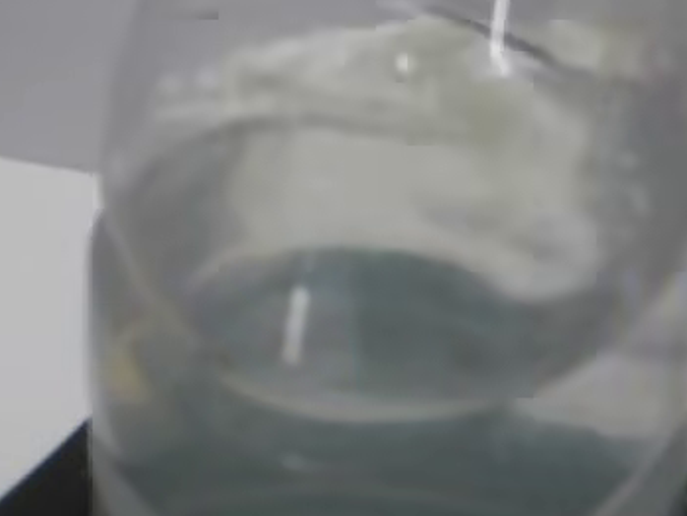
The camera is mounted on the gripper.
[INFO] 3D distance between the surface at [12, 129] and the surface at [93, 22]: 84 mm
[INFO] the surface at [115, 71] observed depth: 443 mm
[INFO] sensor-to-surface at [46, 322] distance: 413 mm
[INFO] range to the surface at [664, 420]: 377 mm
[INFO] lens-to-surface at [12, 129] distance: 481 mm
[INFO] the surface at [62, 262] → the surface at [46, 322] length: 36 mm
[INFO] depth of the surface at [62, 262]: 440 mm
